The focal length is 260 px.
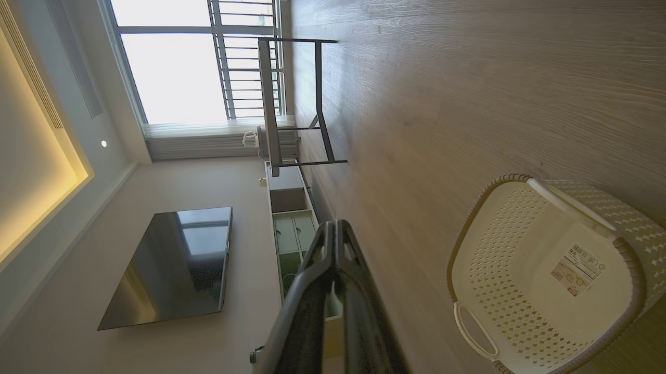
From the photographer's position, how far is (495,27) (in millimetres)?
561

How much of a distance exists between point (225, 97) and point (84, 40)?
1514 millimetres

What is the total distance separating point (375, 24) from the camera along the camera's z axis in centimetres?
121.4

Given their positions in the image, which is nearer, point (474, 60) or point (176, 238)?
point (474, 60)

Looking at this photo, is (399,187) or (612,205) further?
(399,187)

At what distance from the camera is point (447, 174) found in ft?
2.494

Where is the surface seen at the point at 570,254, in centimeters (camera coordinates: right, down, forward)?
(38.9, 11.3, 40.7)

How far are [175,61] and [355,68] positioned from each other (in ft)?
9.072

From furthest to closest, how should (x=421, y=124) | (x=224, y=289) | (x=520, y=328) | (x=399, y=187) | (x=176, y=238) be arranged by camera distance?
(x=176, y=238), (x=224, y=289), (x=399, y=187), (x=421, y=124), (x=520, y=328)

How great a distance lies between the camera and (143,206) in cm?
251.8

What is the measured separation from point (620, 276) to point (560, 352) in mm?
167

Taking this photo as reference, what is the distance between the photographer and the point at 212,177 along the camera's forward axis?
302.8 cm

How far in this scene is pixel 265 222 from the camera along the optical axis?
7.868 ft

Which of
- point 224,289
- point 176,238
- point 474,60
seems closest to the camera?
point 474,60

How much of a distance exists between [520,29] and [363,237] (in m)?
1.263

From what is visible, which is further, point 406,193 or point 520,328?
point 406,193

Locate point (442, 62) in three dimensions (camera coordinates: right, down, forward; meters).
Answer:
(0.325, -0.368, 0.757)

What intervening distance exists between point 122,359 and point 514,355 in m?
1.889

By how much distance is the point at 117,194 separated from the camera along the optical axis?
105.78 inches

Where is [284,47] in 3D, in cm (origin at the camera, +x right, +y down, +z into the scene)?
(-61.5, -178.5, 327.9)

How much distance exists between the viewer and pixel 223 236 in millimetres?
2107

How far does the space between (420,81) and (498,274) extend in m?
0.667

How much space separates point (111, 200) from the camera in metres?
2.593
